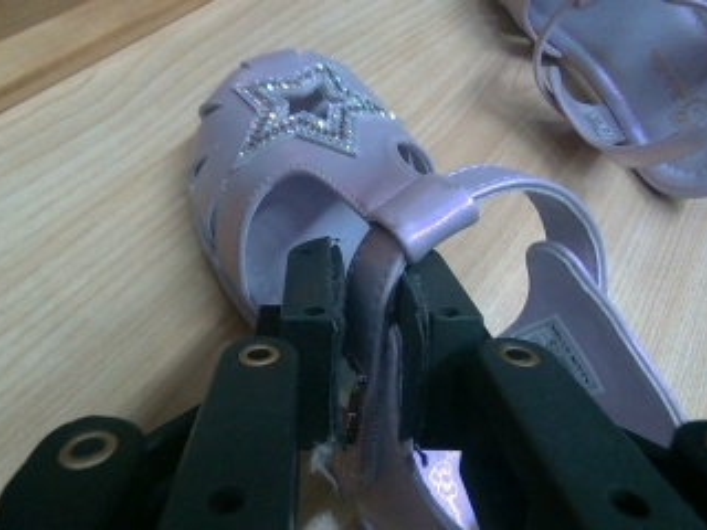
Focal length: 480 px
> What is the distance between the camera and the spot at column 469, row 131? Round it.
About 22 cm.
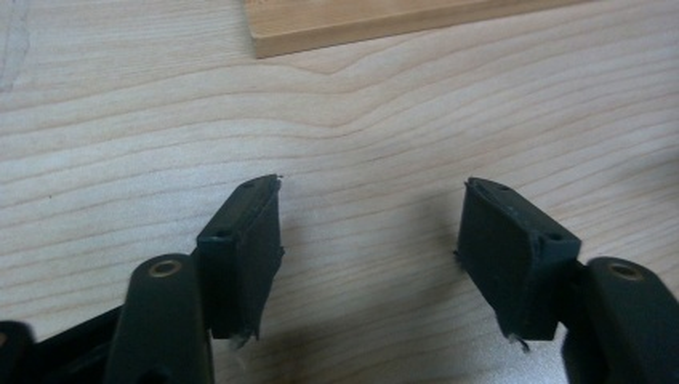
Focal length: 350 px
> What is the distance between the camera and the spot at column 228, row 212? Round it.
About 7 cm.
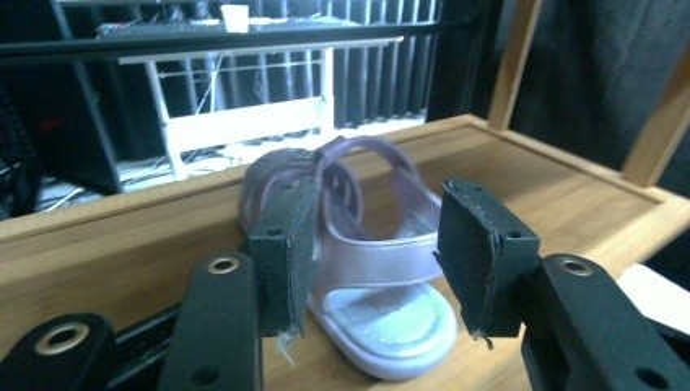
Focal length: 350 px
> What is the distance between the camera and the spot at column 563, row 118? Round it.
About 128 cm.
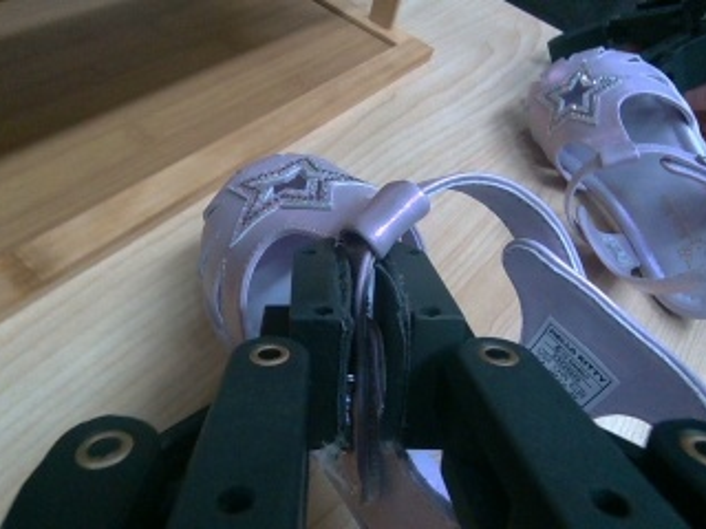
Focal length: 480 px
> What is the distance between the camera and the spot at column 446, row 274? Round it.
About 25 cm.
